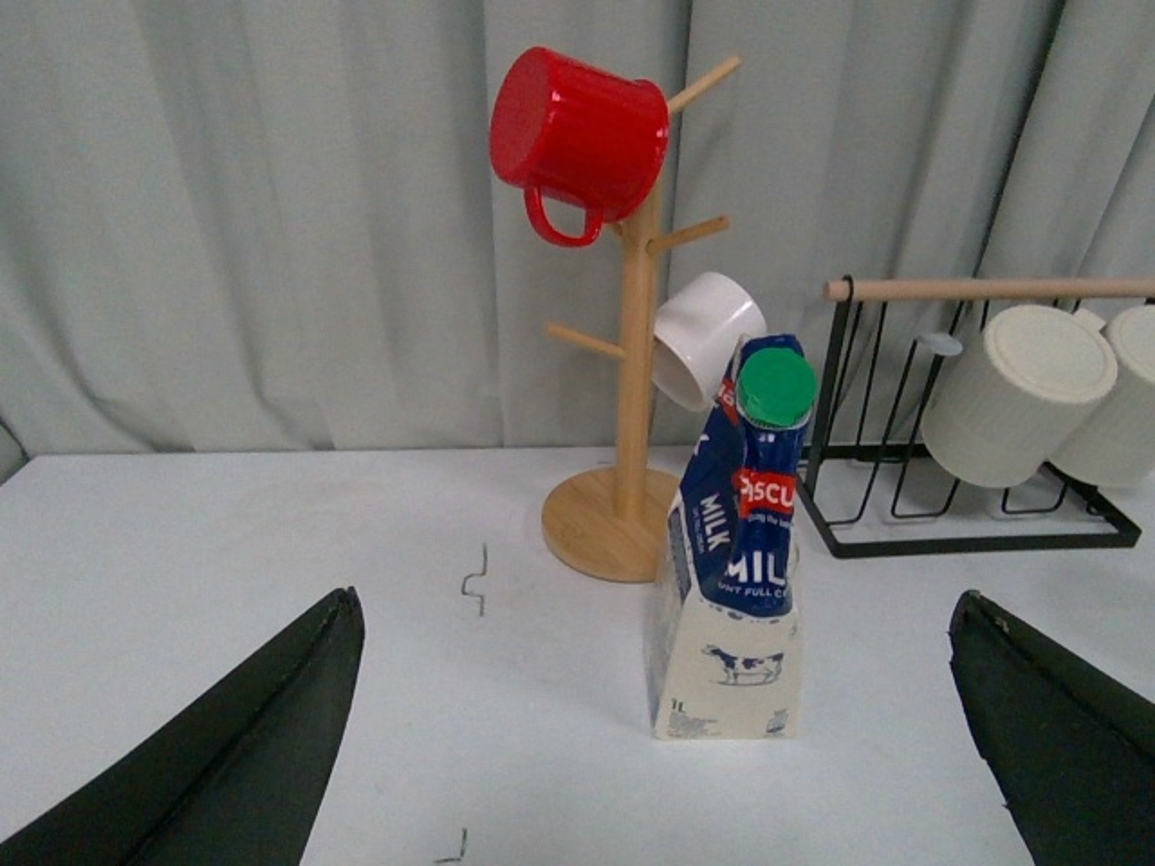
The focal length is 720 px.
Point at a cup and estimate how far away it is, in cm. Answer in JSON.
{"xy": [580, 134], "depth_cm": 33.8}
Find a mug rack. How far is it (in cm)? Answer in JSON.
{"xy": [892, 504], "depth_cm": 52.4}
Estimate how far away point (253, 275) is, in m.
0.514
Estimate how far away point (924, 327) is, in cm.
54.1
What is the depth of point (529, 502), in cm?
56.1
